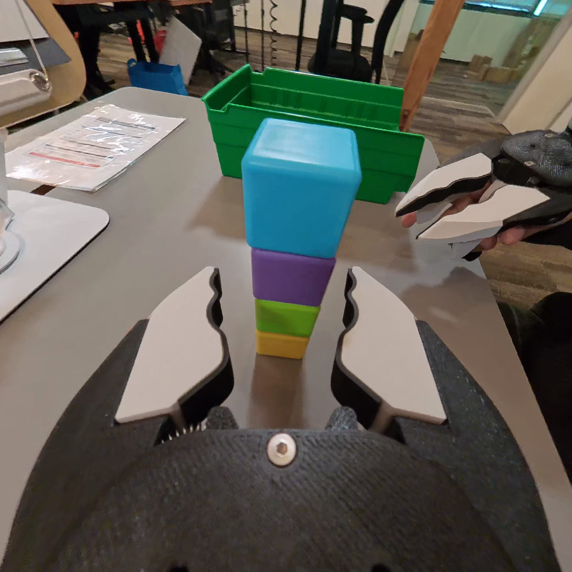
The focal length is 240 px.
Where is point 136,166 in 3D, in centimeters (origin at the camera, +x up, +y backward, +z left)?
(19.1, -38.2, 23.8)

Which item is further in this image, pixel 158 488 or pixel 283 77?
pixel 283 77

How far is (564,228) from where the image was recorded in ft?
0.86

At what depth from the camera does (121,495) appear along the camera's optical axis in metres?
0.04

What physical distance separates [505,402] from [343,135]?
25.3 cm

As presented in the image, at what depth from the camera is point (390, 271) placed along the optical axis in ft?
0.95

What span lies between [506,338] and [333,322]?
0.18 meters

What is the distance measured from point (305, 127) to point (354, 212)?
276 millimetres

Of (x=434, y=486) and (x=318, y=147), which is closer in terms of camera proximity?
(x=434, y=486)

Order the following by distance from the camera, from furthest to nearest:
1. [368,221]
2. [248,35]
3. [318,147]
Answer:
[248,35] > [368,221] > [318,147]

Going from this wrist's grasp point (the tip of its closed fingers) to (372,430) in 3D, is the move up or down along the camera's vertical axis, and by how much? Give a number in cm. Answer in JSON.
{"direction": "down", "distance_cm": 5.1}

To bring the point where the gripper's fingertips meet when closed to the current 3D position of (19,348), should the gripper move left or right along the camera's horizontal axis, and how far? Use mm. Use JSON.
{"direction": "left", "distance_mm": 218}

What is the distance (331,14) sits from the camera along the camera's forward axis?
1212 mm

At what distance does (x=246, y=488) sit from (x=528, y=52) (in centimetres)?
554.5

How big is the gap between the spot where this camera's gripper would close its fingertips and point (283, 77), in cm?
45.9

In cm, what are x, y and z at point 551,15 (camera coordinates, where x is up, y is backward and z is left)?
(331.1, -294.2, -326.0)

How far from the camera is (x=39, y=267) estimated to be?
0.24 metres

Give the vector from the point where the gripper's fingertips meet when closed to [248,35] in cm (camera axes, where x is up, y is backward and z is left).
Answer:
(483.2, -449.6, 72.1)

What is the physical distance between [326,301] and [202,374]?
7.72 inches

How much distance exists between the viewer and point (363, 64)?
1.71 meters

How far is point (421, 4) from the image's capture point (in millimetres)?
3711

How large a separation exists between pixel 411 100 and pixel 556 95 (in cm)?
137.0

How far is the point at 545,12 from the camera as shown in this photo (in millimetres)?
3067

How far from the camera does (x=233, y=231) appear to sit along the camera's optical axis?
1.006ft

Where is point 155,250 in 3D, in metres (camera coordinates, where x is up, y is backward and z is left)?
(0.041, -0.277, 0.151)

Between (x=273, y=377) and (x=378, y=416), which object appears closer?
(x=378, y=416)

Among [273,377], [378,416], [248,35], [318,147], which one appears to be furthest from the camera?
[248,35]
